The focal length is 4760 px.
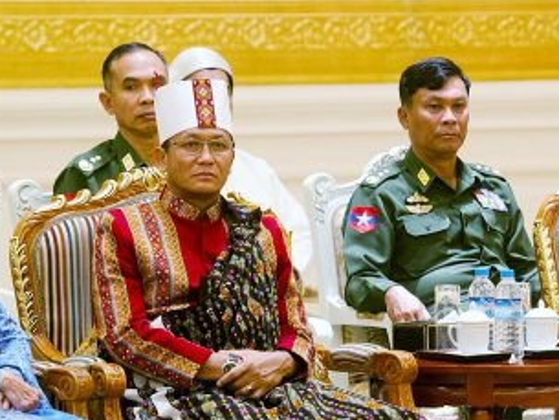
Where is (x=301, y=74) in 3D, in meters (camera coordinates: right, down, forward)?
(0.08, -0.47, 16.67)

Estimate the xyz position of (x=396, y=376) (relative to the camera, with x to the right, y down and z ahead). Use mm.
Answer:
(278, 396, 11289)

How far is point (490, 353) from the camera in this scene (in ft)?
37.9

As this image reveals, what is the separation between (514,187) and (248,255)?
5.70m

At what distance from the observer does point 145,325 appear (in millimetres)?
11068

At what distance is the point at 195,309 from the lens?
36.7 feet

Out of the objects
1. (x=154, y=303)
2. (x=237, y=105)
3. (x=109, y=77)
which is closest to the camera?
(x=154, y=303)

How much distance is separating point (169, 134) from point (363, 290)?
4.82 ft

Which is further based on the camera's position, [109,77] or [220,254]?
[109,77]

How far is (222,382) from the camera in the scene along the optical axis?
11.0 m

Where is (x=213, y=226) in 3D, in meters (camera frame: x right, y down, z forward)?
(-0.16, 0.04, 11.37)

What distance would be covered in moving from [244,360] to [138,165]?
217 cm

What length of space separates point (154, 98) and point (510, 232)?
4.49 ft

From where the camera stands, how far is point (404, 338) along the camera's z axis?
1205 centimetres

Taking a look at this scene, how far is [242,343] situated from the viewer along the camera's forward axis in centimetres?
1123

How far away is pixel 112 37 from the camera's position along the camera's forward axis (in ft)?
53.1

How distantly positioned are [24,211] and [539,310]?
1.39 m

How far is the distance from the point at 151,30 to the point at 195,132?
16.6 feet

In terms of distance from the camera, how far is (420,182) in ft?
42.8

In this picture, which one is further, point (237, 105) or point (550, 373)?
point (237, 105)

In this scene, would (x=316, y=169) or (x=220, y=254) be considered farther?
(x=316, y=169)

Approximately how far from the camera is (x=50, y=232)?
38.7 feet

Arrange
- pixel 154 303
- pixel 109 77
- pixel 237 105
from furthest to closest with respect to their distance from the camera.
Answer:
pixel 237 105, pixel 109 77, pixel 154 303
